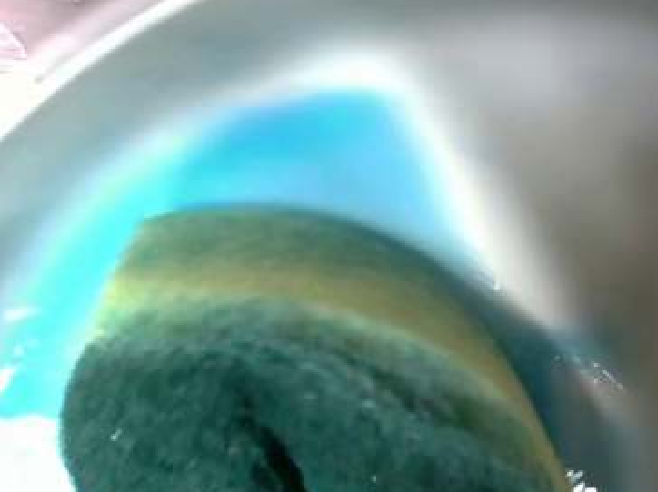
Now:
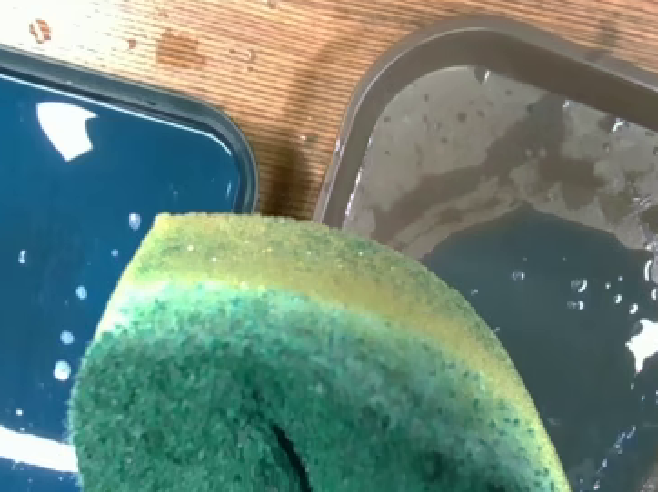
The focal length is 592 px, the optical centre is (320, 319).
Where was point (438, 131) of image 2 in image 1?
out of view
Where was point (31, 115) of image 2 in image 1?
out of view
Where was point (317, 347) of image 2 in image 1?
moved
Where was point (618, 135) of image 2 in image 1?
out of view
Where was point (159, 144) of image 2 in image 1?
out of view
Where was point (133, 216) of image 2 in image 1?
out of view
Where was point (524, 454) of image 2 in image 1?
moved
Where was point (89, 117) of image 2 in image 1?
out of view
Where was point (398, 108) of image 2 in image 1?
out of view
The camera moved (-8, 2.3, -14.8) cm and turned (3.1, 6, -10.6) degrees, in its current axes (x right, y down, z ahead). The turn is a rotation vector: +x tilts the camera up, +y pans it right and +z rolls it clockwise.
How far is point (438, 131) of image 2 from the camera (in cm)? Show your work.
In image 1: out of view, so can't triangulate
Estimated depth ~ 21.8 cm
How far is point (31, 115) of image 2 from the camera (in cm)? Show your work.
In image 1: out of view, so can't triangulate
Estimated depth ~ 20.6 cm
